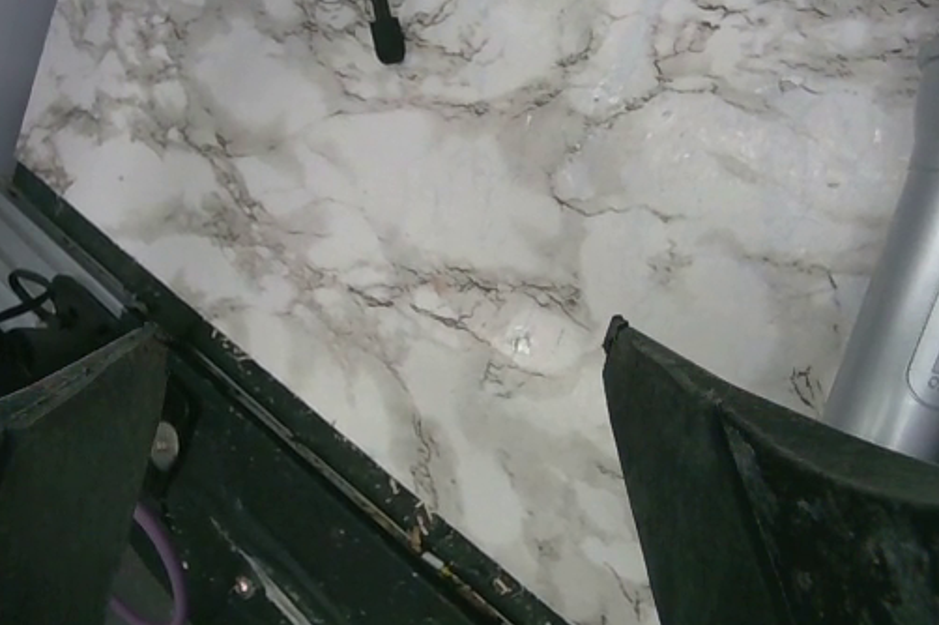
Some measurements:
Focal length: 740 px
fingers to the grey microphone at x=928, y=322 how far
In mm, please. 147 millimetres
